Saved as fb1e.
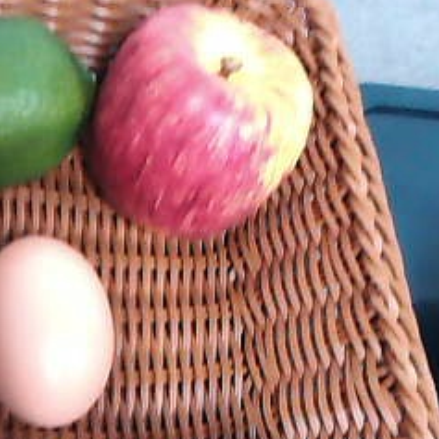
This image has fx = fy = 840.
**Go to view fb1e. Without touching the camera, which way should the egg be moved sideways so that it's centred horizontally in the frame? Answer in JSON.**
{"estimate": "right"}

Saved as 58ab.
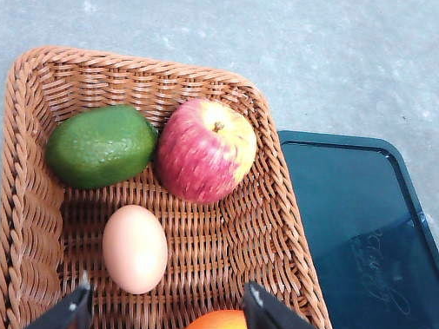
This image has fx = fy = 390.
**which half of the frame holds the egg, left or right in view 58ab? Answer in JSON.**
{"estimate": "left"}

